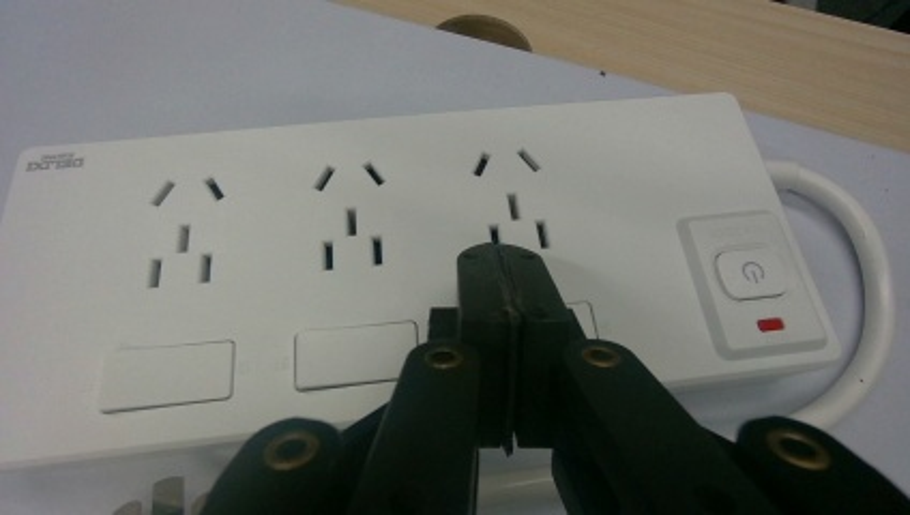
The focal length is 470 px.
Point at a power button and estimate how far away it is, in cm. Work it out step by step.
Position in the image: (750, 269)
Opposite edges: (719, 277), (783, 270)
Size in pixels = sqrt((783 - 719)^2 + (277 - 270)^2) = 64 px
True size ≈ 1.7 cm
Depth = focal length * true size / size in pixels = 470 * 1.7 / 64 = 12.5 cm
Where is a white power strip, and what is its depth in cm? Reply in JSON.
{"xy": [228, 260], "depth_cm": 12.0}
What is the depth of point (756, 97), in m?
0.207
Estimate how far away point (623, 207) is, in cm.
12.8
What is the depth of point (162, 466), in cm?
11.8
